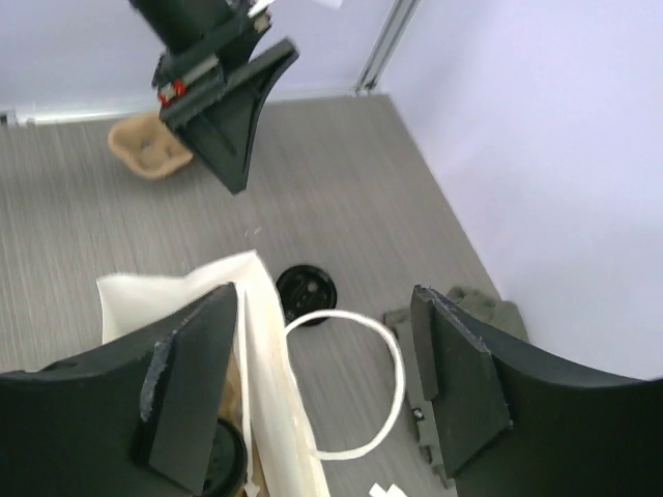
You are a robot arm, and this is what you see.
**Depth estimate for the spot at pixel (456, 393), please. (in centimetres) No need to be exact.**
11

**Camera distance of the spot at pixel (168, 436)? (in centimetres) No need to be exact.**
9

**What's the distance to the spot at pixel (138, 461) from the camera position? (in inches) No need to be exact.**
3

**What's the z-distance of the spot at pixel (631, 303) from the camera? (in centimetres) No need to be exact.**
52

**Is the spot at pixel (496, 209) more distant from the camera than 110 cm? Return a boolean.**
false

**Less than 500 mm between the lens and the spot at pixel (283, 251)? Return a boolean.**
false

